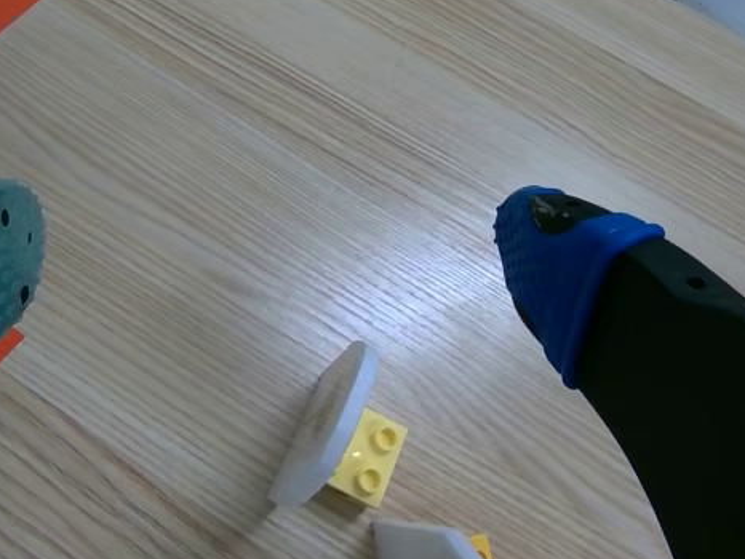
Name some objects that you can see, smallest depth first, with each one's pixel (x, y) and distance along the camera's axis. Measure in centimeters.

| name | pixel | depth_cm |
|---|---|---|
| white plastic piece | [325, 430] | 18.9 |
| yellow toy block | [365, 470] | 22.9 |

